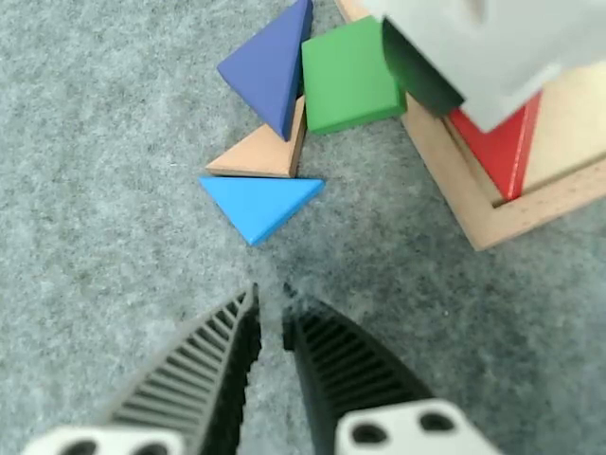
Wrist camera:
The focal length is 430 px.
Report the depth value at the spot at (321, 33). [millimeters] Around 177mm.
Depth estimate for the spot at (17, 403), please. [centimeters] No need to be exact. 17cm from the camera.
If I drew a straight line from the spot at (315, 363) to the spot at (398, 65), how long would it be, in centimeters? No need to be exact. Straight line: 7cm.
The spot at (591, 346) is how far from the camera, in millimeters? Depth: 130mm.
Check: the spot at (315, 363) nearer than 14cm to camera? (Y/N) Y
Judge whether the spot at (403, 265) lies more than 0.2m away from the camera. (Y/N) N
